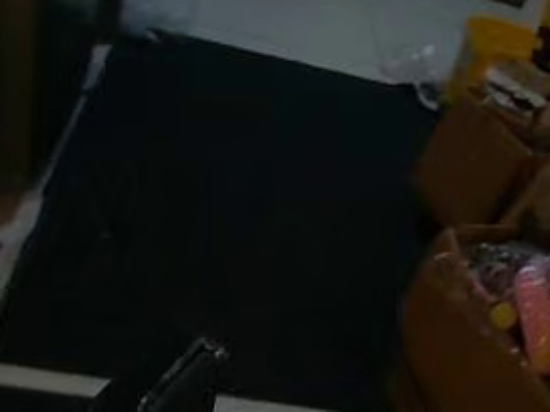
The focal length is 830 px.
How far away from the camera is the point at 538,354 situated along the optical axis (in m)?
0.890

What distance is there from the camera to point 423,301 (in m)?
1.046

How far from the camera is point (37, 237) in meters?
1.322

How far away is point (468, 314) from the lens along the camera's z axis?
962 mm

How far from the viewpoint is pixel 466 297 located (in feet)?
3.176

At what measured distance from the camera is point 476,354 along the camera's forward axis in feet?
3.150

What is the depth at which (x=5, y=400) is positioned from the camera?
1.058m
